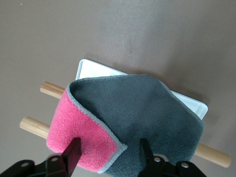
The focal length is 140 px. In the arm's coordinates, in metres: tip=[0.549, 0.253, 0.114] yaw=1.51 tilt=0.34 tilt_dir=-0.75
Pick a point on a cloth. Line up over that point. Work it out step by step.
Cloth: pixel (140, 103)
Going straight down, the gripper lands at: (110, 144)
Offset right in the image ≈ 0.031 m
Offset up in the image ≈ 0.036 m
Image right, in the arm's axes = (cos(yaw), sin(yaw)) = (cos(1.51), sin(1.51)) = (0.061, 0.998)
Image up, in the arm's axes = (-sin(yaw), cos(yaw)) = (-0.998, 0.061)
Move = offset right * image right + offset up * image up = 0.031 * (0.061, 0.998) + 0.036 * (-0.998, 0.061) = (-0.034, 0.033) m
New position = tip + move = (0.549, 0.253) + (-0.034, 0.033) = (0.515, 0.286) m
Distance to move = sqrt((-0.034)^2 + 0.033^2) = 0.047 m
Lined up to begin with (within 0.02 m)? 0.047 >= 0.02, so no
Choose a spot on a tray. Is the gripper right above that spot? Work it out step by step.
Tray: pixel (92, 68)
Going straight down, the gripper lands at: (110, 144)
Offset right in the image ≈ -0.066 m
Offset up in the image ≈ 0.062 m
Image right, in the arm's axes = (cos(yaw), sin(yaw)) = (cos(1.51), sin(1.51)) = (0.061, 0.998)
Image up, in the arm's axes = (-sin(yaw), cos(yaw)) = (-0.998, 0.061)
Move = offset right * image right + offset up * image up = -0.066 * (0.061, 0.998) + 0.062 * (-0.998, 0.061) = (-0.066, -0.062) m
New position = tip + move = (0.549, 0.253) + (-0.066, -0.062) = (0.483, 0.191) m
Distance to move = sqrt((-0.066)^2 + (-0.062)^2) = 0.091 m
Lined up (within 0.02 m)? 0.091 >= 0.02, so no
